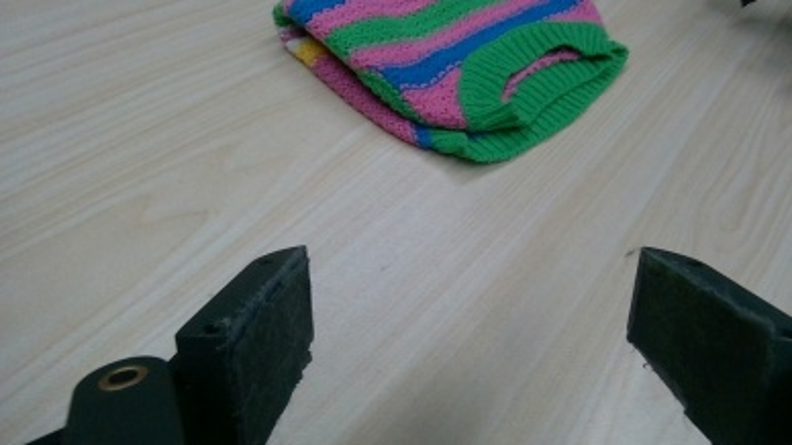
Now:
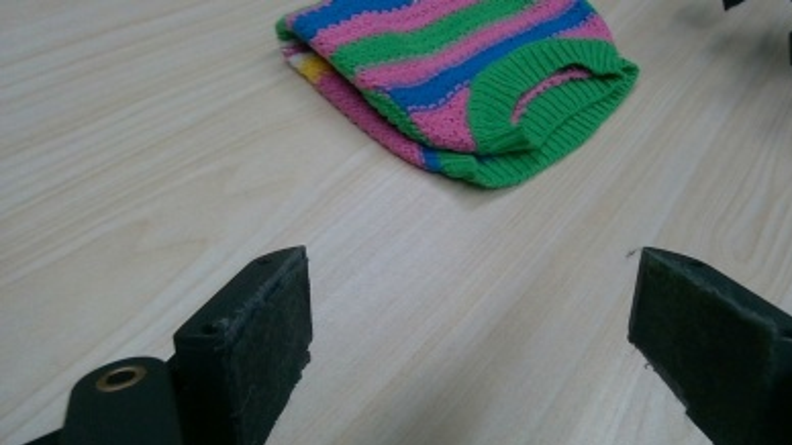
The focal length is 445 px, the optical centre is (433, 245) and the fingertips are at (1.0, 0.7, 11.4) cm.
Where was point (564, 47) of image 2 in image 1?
[554, 30]
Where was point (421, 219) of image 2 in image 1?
[414, 192]
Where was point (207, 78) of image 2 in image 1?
[207, 63]
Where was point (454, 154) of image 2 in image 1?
[445, 130]
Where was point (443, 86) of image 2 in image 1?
[434, 67]
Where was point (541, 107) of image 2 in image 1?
[531, 86]
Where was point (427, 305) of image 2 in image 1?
[420, 271]
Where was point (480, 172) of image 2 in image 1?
[471, 148]
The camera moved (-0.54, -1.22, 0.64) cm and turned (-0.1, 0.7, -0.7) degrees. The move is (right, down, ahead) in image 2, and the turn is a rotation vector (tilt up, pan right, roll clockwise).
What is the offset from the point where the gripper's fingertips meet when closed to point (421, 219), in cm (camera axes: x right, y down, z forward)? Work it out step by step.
Match in image 1: (414, 192)
Lens distortion: small
Without the rotation = (414, 192) rotated by (0.1, -0.7, 0.7) degrees = (409, 191)
Disparity in y = 191 - 219 = -28 px
Pixels from centre = 191 - 245 = -54 px
Depth = (focal length * move down - pixels from centre * move ahead) / disparity = (445 * (-1.22) - (-54) * 0.64) / (-28) = (-542.9 - (-34.56)) / (-28) = -508.34 / (-28) = 18.2 cm
Right of the camera = (x - centre x) * depth / focal length = (421 - 433) * 18.2 / 445 = -0.5 cm
Down from the camera = (y - centre y) * depth / focal length = (219 - 245) * 18.2 / 445 = -1.1 cm
Offset = (right, down, depth) - fingertips = (-0.5, -1.1, 18.2) - (1.0, 0.7, 11.4) = (-1.5, -1.8, 6.8) cm
Would closing now pinch that exact spot? no
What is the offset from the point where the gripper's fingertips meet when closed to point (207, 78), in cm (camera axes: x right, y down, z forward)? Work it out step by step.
Match in image 1: (207, 63)
Lens distortion: small
Without the rotation = (207, 63) rotated by (0.1, -0.7, 0.7) degrees = (202, 58)
Disparity in y = 58 - 78 = -20 px
Pixels from centre = 58 - 245 = -187 px
Depth = (focal length * move down - pixels from centre * move ahead) / disparity = (445 * (-1.22) - (-187) * 0.64) / (-20) = (-542.9 - (-119.68)) / (-20) = -423.22 / (-20) = 21.2 cm
Right of the camera = (x - centre x) * depth / focal length = (207 - 433) * 21.2 / 445 = -10.8 cm
Down from the camera = (y - centre y) * depth / focal length = (78 - 245) * 21.2 / 445 = -8.0 cm
Offset = (right, down, depth) - fingertips = (-10.8, -8.0, 21.2) - (1.0, 0.7, 11.4) = (-11.8, -8.7, 9.8) cm
Would closing now pinch that exact spot? no
